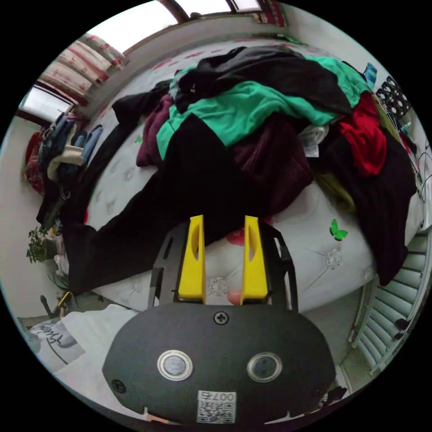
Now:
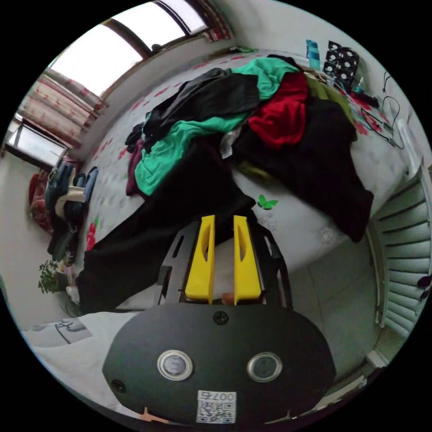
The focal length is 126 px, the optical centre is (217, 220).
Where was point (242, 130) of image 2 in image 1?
[330, 131]
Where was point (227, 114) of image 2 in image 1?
[316, 103]
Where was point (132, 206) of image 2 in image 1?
[143, 181]
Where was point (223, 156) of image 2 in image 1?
[306, 154]
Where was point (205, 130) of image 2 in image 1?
[291, 109]
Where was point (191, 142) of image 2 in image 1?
[271, 118]
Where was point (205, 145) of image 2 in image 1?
[290, 130]
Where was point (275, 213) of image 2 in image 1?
[342, 246]
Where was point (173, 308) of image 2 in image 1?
on the gripper
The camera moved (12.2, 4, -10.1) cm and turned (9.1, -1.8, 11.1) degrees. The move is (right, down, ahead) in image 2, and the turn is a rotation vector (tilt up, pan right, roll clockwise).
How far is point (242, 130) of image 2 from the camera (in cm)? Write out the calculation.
Same point in image 1: (330, 131)
Lens distortion: too large to triangulate
Depth by eye: about 26.3 cm
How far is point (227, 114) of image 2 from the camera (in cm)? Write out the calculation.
Same point in image 1: (316, 103)
Lens distortion: too large to triangulate
Depth by eye: about 25.6 cm
